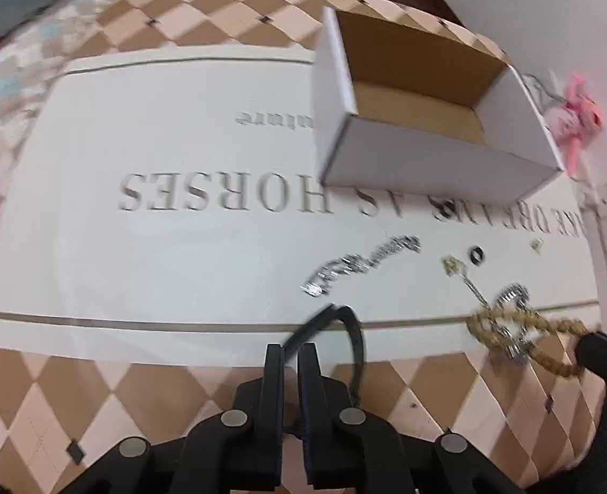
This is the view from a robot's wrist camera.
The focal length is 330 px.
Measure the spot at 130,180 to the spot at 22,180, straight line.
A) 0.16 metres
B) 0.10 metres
B
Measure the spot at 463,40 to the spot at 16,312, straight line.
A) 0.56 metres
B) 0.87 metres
A
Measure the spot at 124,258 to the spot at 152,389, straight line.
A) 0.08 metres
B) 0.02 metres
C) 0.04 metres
A
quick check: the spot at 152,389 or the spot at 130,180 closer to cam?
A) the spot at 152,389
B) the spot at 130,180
A
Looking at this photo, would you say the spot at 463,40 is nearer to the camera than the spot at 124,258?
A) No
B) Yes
A
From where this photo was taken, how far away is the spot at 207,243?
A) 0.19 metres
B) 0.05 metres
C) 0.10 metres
A
